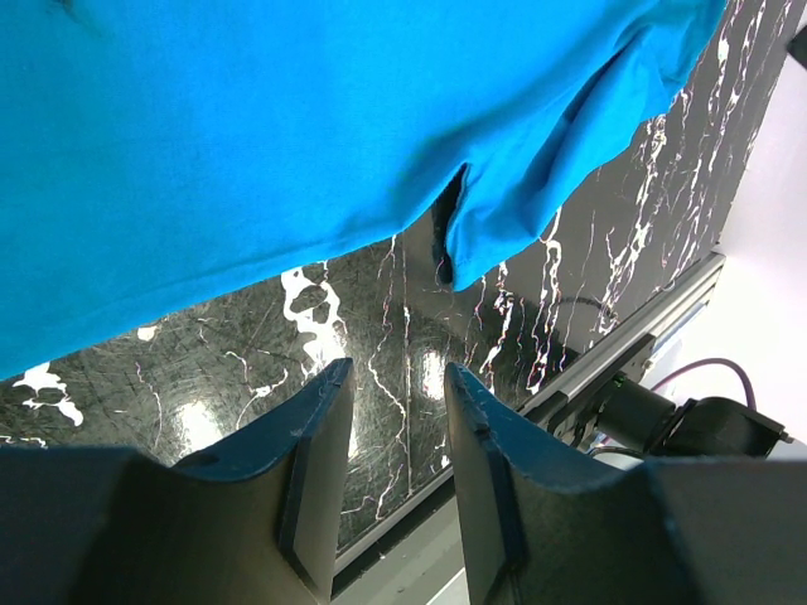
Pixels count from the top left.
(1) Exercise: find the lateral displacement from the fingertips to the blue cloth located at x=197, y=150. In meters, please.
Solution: left: 0.060 m
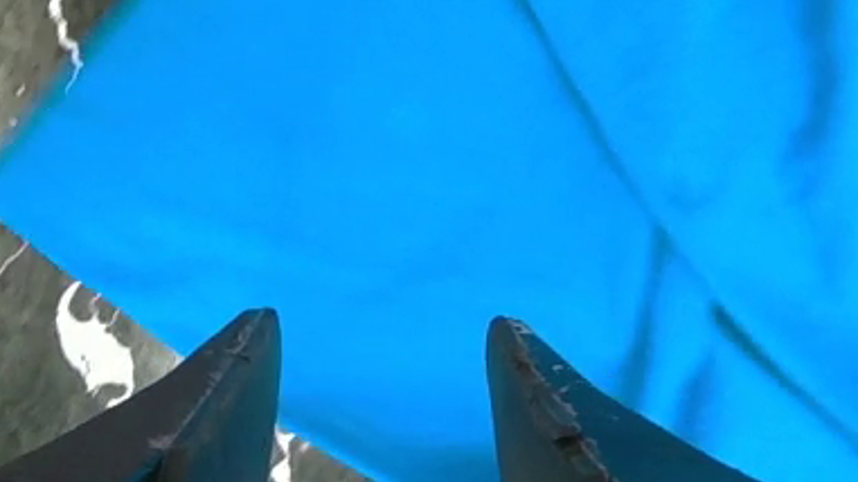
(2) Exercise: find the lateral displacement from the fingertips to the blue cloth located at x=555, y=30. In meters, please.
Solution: right: 0.049 m
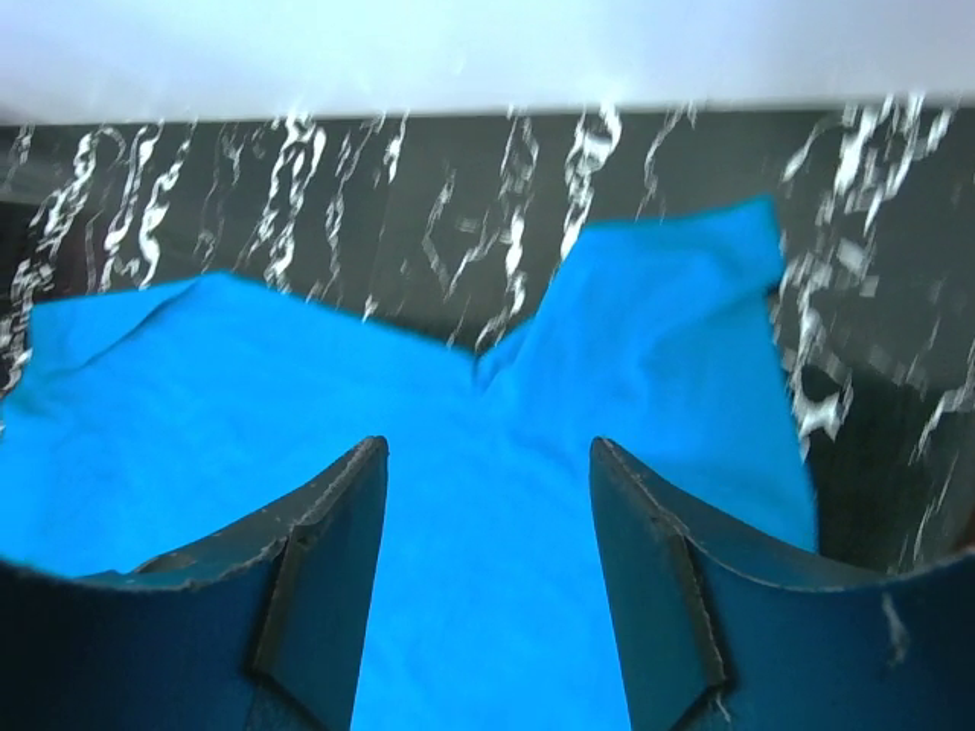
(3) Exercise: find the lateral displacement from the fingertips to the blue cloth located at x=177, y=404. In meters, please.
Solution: left: 0.227 m
